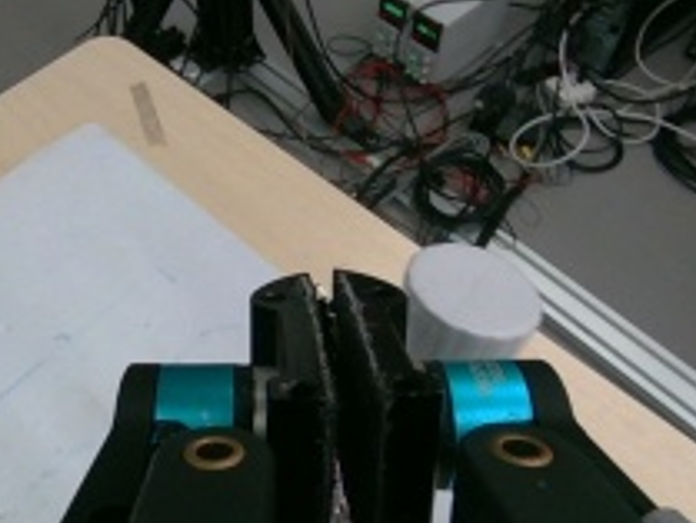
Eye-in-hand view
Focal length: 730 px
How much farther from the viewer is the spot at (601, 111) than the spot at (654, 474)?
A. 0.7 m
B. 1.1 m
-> B
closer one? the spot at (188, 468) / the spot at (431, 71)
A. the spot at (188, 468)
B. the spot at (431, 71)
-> A
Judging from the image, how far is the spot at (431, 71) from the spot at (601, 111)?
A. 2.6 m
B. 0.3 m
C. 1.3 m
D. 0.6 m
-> B
